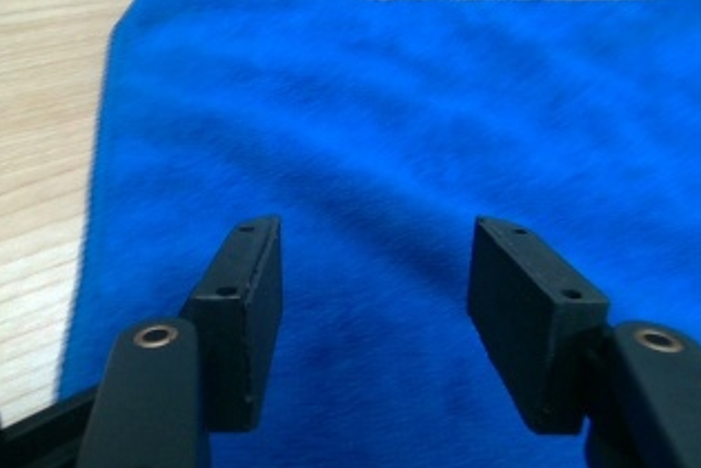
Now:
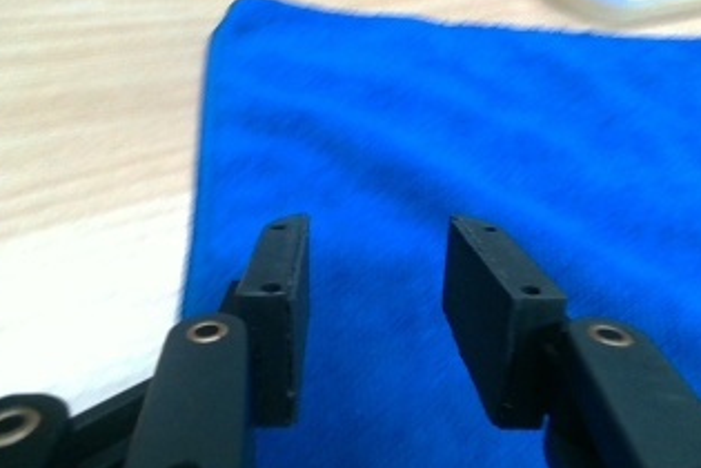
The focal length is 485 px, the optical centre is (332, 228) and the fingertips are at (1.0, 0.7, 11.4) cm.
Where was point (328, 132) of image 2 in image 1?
[242, 136]
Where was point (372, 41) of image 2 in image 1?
[297, 24]
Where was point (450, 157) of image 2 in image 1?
[373, 155]
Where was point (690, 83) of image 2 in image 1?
[655, 49]
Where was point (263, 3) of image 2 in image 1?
out of view
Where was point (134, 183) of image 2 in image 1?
[19, 211]
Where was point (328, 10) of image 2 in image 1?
out of view
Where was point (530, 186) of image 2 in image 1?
[464, 182]
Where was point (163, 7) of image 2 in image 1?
[63, 1]
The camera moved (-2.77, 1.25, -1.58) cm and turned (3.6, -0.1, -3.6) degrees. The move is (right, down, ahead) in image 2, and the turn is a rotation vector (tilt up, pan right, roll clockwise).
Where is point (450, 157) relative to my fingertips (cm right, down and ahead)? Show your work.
Same point in image 1: (373, 155)
Lens distortion: small
Without the rotation = (373, 155) rotated by (-3.6, 0.1, 3.6) degrees = (377, 189)
Shift in x = 377 - 450 = -73 px
Pixels from centre = 377 - 332 = 45 px
Depth = (focal length · move right - pixels from centre · move ahead) / shift = (485 · (-2.77) - 45 · (-1.58)) / (-73) = (-1343.45 - (-71.1)) / (-73) = -1272.35 / (-73) = 17.4 cm
Right of the camera = (x - centre x) · depth / focal length = (450 - 332) · 17.4 / 485 = 4.2 cm
Down from the camera = (y - centre y) · depth / focal length = (157 - 228) · 17.4 / 485 = -2.5 cm
From the fingertips = (right, down, depth) - fingertips = (4.2, -2.5, 17.4) - (1.0, 0.7, 11.4) = (3.2, -3.2, 6.0) cm
Between the fingers? no
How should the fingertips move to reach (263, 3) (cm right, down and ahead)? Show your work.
Same point in image 1: out of view, so can't triangulate
Estimated depth ≈ 21.2 cm
Right of the camera = (x - centre x) · depth / focal length = (263 - 332) · 21.2 / 485 = -3.0 cm
Down from the camera = (y - centre y) · depth / focal length = (3 - 228) · 21.2 / 485 = -9.8 cm
From the fingertips = (right, down, depth) - fingertips = (-3.0, -9.8, 21.2) - (1.0, 0.7, 11.4) = (-4.0, -10.5, 9.8) cm
Between the fingers? no
